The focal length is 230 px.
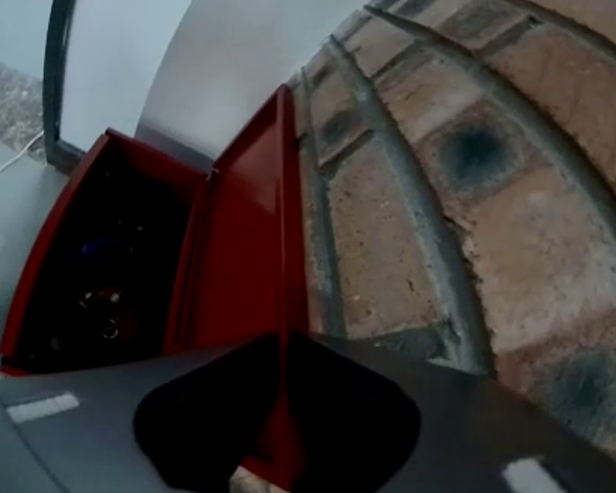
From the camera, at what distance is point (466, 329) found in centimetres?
7.4

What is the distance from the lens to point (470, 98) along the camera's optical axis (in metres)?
0.09

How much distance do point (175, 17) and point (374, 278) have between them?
57.2cm

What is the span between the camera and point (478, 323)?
71mm

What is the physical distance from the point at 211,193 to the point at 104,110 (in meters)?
0.50

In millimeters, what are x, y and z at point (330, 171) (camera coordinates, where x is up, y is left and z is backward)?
(53, -17, -156)

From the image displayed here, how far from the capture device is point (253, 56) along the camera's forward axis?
25.3cm

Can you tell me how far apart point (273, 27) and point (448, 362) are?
14.67 inches

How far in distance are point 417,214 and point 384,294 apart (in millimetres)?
39

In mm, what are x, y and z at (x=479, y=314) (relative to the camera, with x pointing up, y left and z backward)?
(-25, -61, -72)

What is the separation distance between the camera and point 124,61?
323 mm

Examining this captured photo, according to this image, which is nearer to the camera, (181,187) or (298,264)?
(298,264)

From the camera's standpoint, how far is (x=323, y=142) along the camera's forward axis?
17.4cm

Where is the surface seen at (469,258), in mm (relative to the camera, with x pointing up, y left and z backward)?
(-6, -62, -80)

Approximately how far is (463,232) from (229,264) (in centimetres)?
19.8

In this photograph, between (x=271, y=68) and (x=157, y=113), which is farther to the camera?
(x=157, y=113)

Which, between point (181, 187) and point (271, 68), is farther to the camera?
point (181, 187)

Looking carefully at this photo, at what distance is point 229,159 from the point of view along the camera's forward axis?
31.8 centimetres

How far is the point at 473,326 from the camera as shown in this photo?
0.07m

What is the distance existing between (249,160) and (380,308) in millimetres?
235

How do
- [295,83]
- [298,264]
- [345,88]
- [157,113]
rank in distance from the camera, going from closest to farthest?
[298,264] → [345,88] → [295,83] → [157,113]

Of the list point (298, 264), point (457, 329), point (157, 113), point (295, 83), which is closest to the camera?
point (457, 329)

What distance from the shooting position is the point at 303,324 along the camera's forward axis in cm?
13.3
